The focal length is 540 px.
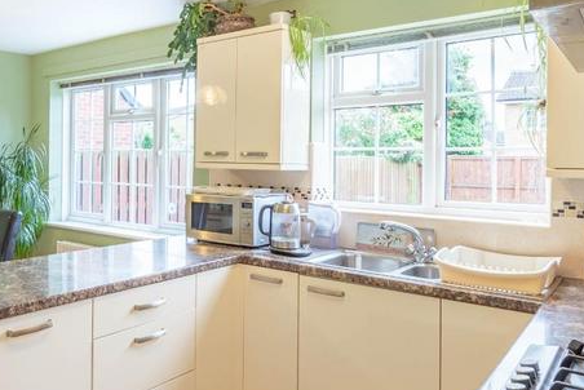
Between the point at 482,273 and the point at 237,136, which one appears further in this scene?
the point at 237,136

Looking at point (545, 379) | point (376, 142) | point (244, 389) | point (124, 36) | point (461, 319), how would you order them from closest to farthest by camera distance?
point (545, 379), point (461, 319), point (244, 389), point (376, 142), point (124, 36)

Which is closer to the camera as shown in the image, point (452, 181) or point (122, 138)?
point (452, 181)

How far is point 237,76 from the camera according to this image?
10.1 ft

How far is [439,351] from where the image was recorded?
2246 mm

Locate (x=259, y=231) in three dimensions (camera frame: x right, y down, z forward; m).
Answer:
(-0.20, 0.19, 2.88)

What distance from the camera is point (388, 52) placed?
3162 mm

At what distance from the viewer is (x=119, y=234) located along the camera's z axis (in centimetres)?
407

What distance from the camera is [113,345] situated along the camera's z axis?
1941 mm

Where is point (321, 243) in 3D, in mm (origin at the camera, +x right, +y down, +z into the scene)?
(120, 259, 3112)

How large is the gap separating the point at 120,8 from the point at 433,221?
2.26 m

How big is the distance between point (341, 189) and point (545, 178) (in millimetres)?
981

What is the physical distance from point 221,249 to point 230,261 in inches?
7.7

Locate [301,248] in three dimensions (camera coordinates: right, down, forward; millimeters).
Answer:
(15, 269, 2875)

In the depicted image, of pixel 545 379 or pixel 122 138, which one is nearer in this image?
pixel 545 379

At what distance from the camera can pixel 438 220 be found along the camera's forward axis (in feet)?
9.49

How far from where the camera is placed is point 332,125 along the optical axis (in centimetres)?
331

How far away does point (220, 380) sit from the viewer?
8.42 ft

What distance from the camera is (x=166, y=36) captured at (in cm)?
379

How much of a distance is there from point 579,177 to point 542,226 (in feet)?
1.27

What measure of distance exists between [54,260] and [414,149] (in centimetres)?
194

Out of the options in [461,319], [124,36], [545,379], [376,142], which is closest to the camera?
[545,379]

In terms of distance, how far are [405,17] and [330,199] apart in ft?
3.48
